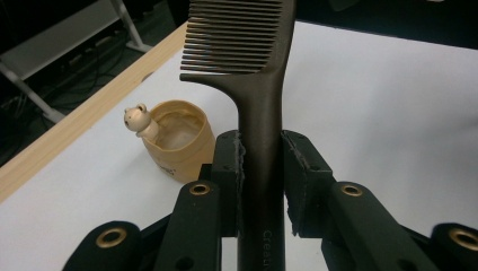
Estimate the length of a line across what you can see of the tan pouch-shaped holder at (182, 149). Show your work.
Physical span ≈ 7.5 cm
Edge pixels: (155, 162), (204, 114)
Apparent span = √((204 - 155)² + (162 - 114)²) = 69 px
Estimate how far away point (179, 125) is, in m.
0.30
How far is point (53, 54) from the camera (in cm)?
143.0
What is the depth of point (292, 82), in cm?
38.8
